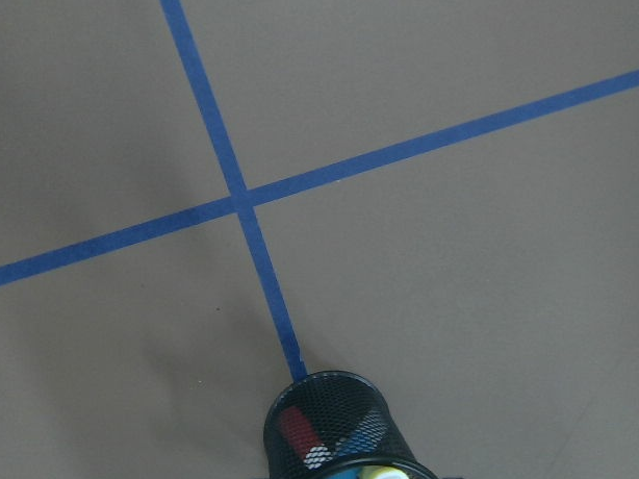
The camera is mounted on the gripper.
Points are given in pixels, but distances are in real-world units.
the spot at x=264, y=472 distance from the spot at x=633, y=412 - 10.4 inches
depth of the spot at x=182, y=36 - 10.3 inches
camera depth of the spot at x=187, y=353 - 11.4 inches
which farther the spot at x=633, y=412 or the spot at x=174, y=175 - the spot at x=633, y=412
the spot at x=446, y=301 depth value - 12.2 inches
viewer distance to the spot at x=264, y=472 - 12.2 inches
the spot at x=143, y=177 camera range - 10.6 inches
